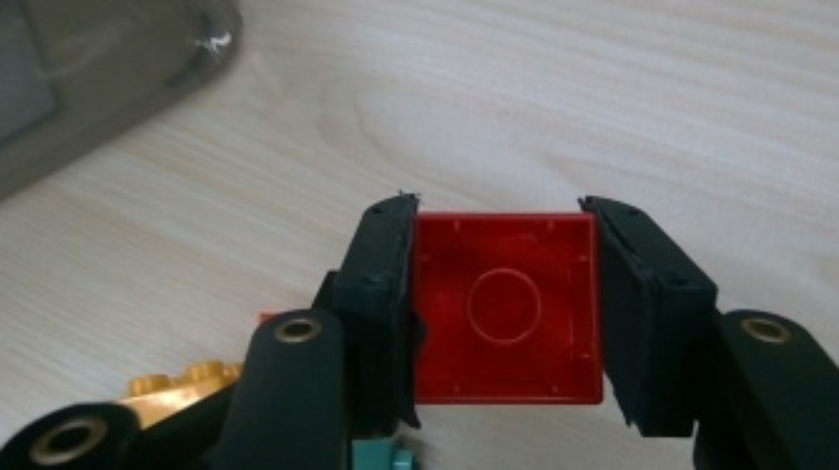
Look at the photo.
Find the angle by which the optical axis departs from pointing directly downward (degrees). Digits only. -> 17
